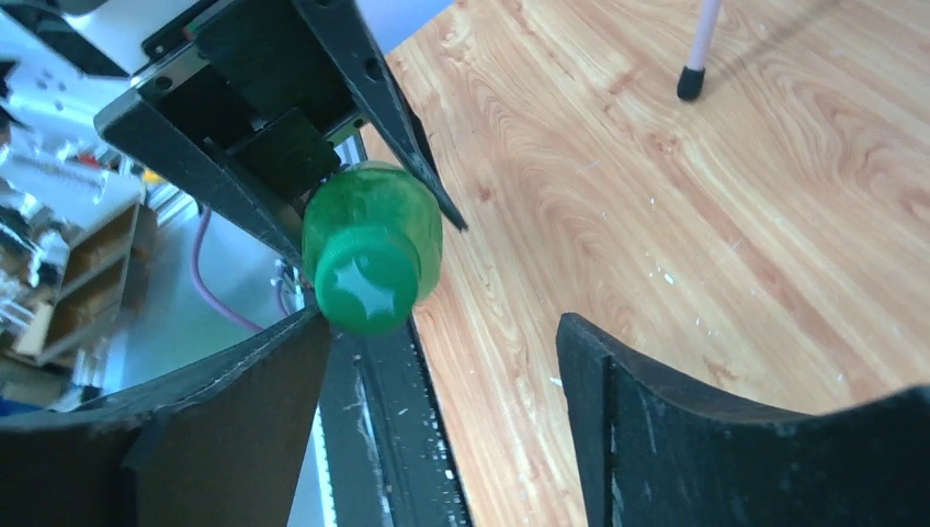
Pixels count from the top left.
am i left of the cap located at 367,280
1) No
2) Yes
1)
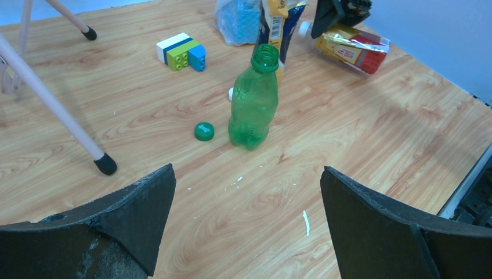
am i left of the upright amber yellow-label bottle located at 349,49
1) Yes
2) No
1)
